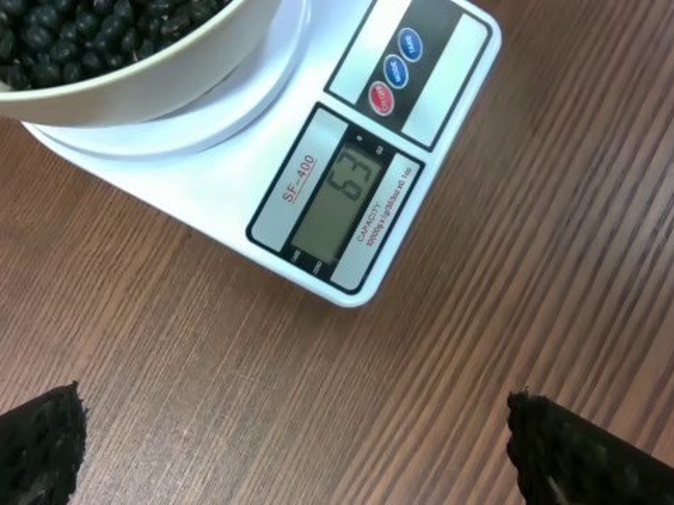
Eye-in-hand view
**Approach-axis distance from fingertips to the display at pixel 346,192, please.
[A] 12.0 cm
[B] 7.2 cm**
A

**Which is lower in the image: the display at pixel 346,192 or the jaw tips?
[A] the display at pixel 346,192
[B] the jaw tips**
B

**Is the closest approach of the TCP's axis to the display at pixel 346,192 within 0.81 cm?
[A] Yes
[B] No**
B

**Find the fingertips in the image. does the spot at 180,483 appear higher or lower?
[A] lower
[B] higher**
A

